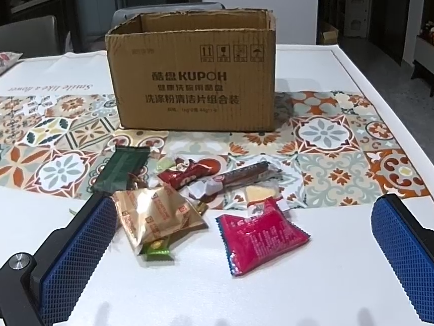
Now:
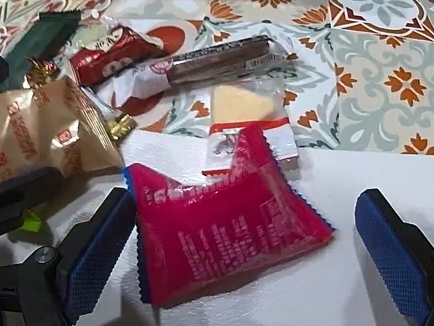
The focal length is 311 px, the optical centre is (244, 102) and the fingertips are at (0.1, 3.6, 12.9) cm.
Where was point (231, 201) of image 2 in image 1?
[268, 221]
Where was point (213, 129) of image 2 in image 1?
[249, 204]
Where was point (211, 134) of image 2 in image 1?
[248, 207]
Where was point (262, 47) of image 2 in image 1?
[265, 167]
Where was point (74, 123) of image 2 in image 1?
[186, 203]
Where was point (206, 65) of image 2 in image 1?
[240, 177]
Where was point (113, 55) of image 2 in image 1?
[187, 174]
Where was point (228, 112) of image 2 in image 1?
[254, 197]
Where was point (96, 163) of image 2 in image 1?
[195, 222]
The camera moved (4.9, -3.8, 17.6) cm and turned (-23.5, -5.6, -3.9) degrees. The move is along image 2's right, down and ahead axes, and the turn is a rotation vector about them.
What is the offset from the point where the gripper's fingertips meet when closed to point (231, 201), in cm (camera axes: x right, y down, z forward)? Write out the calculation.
Match in image 1: (268, 221)
Lens distortion: too large to triangulate
Estimated depth ≈ 10.0 cm
Right of the camera = (x - centre x) * depth / focal length = (231 - 244) * 10.0 / 311 = -0.4 cm
Down from the camera = (y - centre y) * depth / focal length = (201 - 102) * 10.0 / 311 = 3.2 cm
Offset = (right, down, depth) - fingertips = (-0.4, 3.2, 10.0) - (0.1, 3.6, 12.9) = (-0.5, -0.4, -2.9) cm
Between the fingers? maybe
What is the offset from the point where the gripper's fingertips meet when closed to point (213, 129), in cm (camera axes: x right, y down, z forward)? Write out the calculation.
Match in image 1: (249, 204)
Lens distortion: small
Without the rotation = (249, 204) rotated by (23.5, 5.6, 3.9) degrees = (277, 74)
Disparity in x = 277 - 213 = 64 px
Pixels from centre = 277 - 244 = 33 px
Depth = (focal length * move right - pixels from centre * move ahead) / disparity = (311 * 4.9 - 33 * 17.6) / 64 = (1523.9 - 580.8) / 64 = 943.1 / 64 = 14.7 cm
Right of the camera = (x - centre x) * depth / focal length = (213 - 244) * 14.7 / 311 = -1.5 cm
Down from the camera = (y - centre y) * depth / focal length = (129 - 102) * 14.7 / 311 = 1.3 cm
Offset = (right, down, depth) - fingertips = (-1.5, 1.3, 14.7) - (0.1, 3.6, 12.9) = (-1.6, -2.3, 1.8) cm
Between the fingers? no
